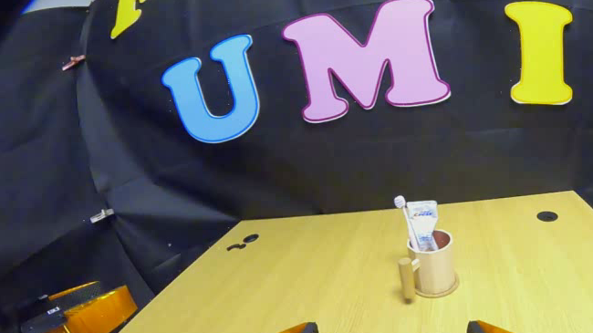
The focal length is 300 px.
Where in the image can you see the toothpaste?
[423,222]

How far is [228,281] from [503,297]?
0.62 metres

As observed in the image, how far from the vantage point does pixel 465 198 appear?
2.277 ft

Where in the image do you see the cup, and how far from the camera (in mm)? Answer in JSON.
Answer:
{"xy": [436, 267], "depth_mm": 411}

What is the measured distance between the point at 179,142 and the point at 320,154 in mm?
491

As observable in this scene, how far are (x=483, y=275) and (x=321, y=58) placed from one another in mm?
648

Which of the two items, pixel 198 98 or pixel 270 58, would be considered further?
pixel 198 98

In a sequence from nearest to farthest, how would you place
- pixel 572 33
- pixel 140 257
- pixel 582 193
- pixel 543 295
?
pixel 543 295 < pixel 572 33 < pixel 582 193 < pixel 140 257

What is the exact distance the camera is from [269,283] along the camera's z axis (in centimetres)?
62.7

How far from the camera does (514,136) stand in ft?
1.86

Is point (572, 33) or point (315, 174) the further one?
point (315, 174)

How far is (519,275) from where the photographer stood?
0.37m

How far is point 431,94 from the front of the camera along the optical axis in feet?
2.00

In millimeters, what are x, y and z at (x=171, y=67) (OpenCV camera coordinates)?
(-396, -336, 774)

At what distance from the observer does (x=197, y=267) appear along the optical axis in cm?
80.5

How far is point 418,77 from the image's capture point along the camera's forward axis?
60.5 centimetres

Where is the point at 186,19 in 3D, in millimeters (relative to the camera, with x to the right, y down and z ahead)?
(-358, -485, 708)

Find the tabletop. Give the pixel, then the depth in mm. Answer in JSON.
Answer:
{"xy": [570, 293], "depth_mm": 268}

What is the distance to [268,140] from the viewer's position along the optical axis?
830mm

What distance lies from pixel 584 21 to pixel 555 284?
70.8cm
